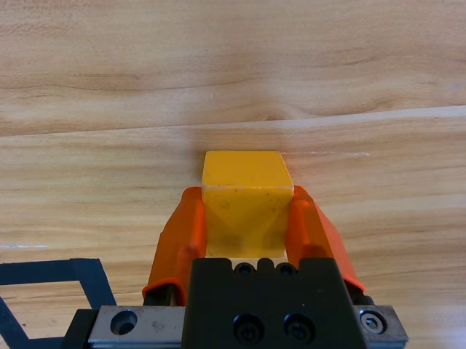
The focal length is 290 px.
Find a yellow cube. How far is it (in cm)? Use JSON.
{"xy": [248, 189], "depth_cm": 12.1}
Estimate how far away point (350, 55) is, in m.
0.13
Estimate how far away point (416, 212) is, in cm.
17.4
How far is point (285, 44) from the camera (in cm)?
12.8
